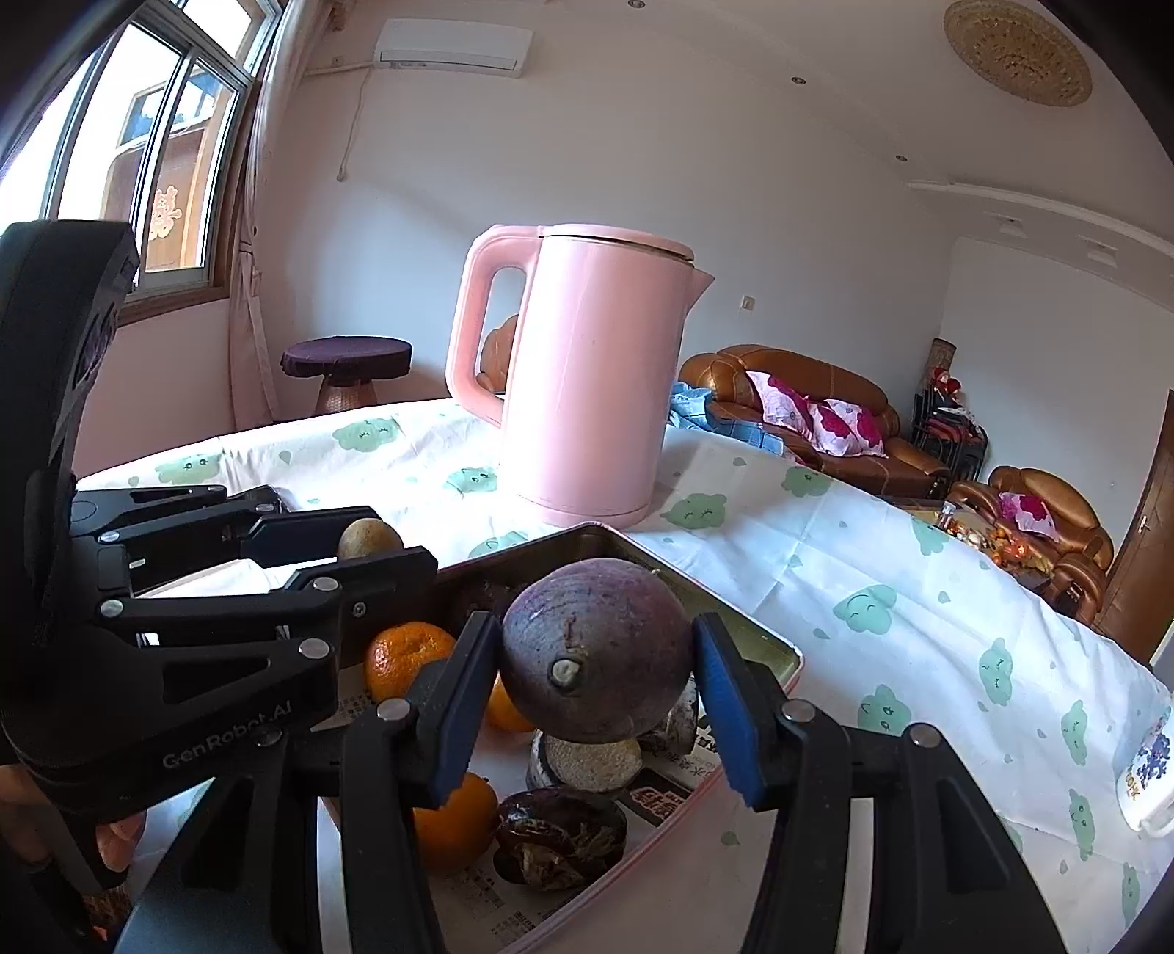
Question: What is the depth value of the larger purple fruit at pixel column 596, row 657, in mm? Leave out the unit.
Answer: 95

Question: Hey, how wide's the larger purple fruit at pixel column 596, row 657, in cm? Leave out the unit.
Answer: 4.6

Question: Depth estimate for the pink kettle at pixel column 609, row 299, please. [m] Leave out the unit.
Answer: 0.284

